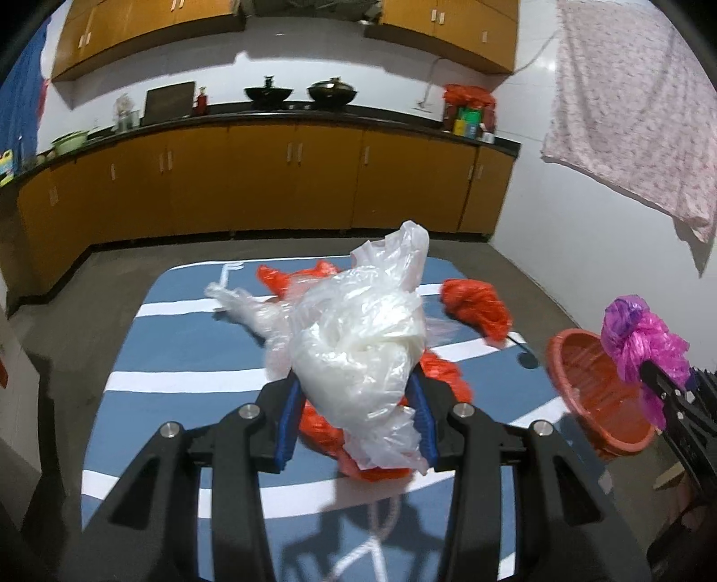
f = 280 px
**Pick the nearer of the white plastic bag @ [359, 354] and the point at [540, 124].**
The white plastic bag @ [359, 354] is nearer.

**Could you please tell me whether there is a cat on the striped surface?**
No, there isn't.

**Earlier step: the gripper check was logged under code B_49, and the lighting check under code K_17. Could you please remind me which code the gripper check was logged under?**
It was B_49.

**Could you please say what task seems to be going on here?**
The grippers seem to be picking up crumpled plastic bags, perhaps to tidy or sort them.

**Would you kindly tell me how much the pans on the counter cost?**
Sorry, the photo can't show that.

